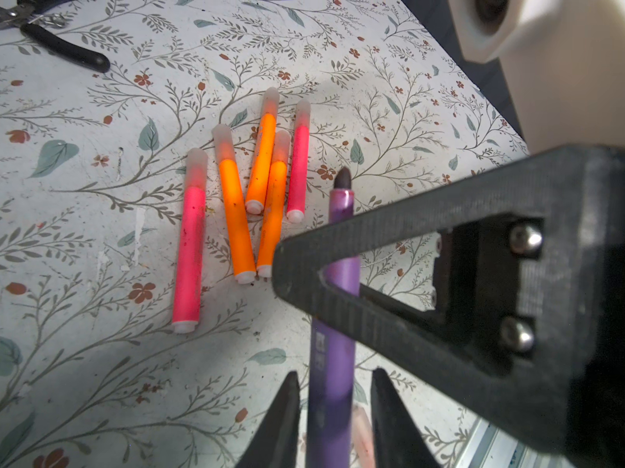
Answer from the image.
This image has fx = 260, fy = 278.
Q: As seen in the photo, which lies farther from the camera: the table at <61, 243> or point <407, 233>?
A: table at <61, 243>
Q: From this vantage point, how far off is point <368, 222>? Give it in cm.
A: 7.5
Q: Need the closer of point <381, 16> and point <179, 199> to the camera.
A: point <179, 199>
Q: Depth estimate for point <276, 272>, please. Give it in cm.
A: 8.5
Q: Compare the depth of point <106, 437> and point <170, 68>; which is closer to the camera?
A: point <106, 437>
